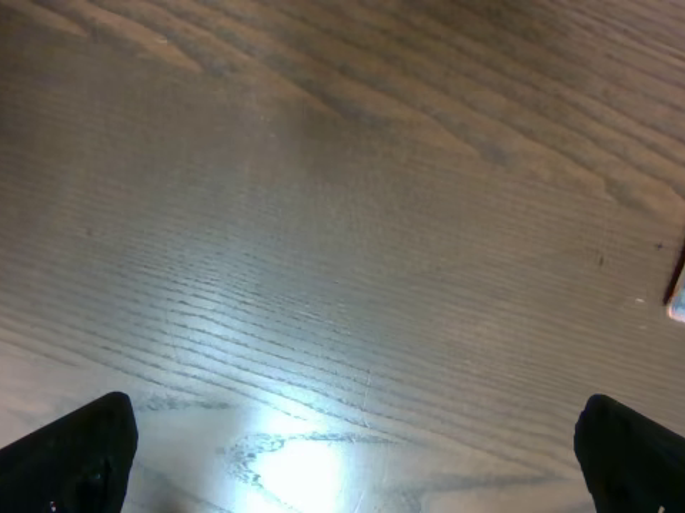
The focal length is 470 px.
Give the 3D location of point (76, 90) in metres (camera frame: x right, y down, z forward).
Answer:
(-0.142, -0.089, 0.249)

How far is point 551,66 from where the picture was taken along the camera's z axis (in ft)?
0.85

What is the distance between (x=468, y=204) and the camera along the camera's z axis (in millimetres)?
269

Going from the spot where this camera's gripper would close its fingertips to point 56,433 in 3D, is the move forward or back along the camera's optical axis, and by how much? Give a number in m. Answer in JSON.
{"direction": "back", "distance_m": 0.018}

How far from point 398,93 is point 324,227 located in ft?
0.28

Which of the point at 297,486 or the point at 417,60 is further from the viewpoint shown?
the point at 297,486

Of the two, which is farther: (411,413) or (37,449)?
(411,413)

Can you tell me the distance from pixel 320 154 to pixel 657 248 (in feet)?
0.70

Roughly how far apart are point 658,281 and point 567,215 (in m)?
0.08

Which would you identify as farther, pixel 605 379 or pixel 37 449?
pixel 605 379

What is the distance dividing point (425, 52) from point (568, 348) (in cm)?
19.9

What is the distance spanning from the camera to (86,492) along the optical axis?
0.08 m

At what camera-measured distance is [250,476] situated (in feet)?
0.95

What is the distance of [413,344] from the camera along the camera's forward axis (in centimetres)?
28.2

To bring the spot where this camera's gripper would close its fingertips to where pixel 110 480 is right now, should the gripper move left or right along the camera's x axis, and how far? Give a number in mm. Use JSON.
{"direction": "left", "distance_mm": 47}

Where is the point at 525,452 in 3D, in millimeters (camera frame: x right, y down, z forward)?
(120, 128, 298)

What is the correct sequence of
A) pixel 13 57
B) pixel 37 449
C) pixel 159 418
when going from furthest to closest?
pixel 159 418 > pixel 13 57 > pixel 37 449

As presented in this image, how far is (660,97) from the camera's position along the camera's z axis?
0.868 ft

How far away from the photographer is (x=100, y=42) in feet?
0.81

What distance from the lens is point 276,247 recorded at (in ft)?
0.88

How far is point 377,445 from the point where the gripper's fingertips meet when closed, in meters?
0.21

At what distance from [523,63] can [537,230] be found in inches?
3.77

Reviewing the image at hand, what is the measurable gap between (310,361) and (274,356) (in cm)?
2.1

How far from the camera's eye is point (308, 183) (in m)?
0.26

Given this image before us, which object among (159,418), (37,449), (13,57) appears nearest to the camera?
(37,449)

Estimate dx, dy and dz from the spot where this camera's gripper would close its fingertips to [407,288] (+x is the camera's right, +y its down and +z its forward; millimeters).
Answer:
(37, -15, 181)

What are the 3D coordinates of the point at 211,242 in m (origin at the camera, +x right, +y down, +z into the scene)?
(-0.074, -0.008, 0.266)
